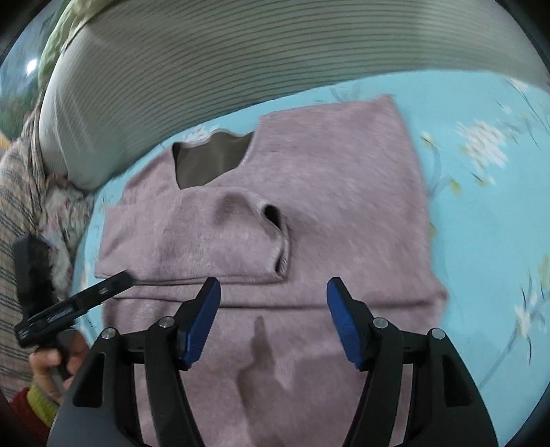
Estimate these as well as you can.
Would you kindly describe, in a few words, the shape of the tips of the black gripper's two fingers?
Tapered and pointed
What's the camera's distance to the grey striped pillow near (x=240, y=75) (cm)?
23 centimeters
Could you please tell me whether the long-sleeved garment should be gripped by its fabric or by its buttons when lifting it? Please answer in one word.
Fabric
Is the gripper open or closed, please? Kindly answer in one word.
Open
